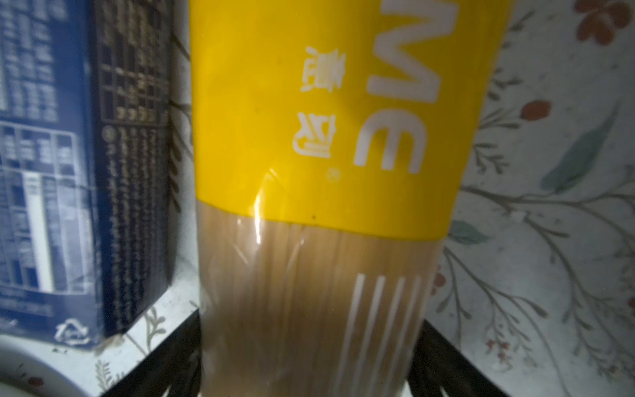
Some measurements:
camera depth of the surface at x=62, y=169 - 5.4 centimetres.
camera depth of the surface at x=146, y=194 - 7.0 centimetres.
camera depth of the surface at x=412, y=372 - 8.4 centimetres.
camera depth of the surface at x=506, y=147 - 7.7 centimetres.
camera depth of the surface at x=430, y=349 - 7.3 centimetres.
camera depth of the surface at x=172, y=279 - 9.5 centimetres.
